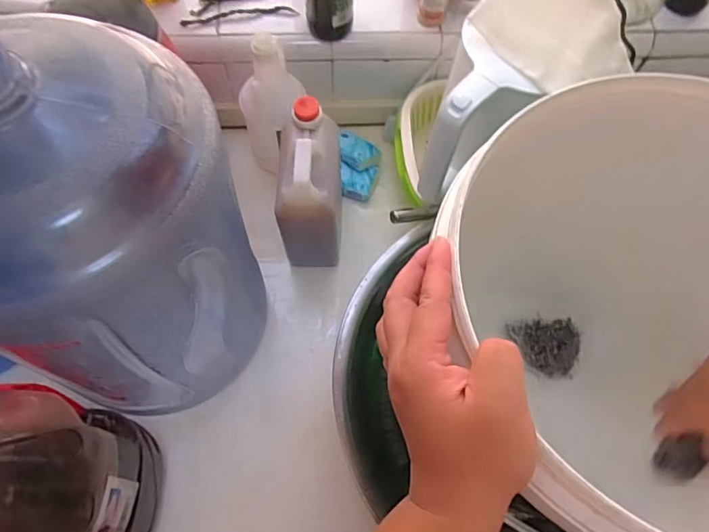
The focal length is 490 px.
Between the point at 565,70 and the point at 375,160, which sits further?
the point at 375,160

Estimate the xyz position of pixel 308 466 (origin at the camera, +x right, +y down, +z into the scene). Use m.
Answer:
(-0.054, 0.236, 0.584)

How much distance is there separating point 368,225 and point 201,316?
1.156ft

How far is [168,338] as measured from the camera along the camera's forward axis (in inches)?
15.98

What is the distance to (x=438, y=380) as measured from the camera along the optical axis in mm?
241

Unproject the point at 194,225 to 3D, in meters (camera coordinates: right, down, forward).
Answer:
(-0.112, -0.029, 0.345)

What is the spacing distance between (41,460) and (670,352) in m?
0.610

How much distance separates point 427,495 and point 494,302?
0.434 metres

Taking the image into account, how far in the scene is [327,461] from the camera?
588 millimetres

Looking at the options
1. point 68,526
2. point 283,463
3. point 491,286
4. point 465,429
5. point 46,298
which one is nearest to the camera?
point 465,429

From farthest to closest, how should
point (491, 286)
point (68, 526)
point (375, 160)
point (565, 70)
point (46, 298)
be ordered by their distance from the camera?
point (375, 160), point (491, 286), point (565, 70), point (68, 526), point (46, 298)

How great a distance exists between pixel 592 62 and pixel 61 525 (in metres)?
0.611

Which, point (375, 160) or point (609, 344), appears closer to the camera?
point (609, 344)

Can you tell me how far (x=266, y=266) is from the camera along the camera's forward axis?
0.710m

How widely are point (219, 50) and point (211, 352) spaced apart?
16.98 inches

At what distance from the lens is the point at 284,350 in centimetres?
63.4

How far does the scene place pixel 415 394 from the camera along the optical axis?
243 mm

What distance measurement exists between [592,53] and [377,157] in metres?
0.319

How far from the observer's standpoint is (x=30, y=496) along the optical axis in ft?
1.110

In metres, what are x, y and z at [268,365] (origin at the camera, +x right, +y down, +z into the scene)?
(-0.108, 0.125, 0.621)

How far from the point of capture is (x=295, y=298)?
67.8 centimetres

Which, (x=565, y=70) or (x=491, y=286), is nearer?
(x=565, y=70)

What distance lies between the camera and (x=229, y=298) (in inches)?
18.97
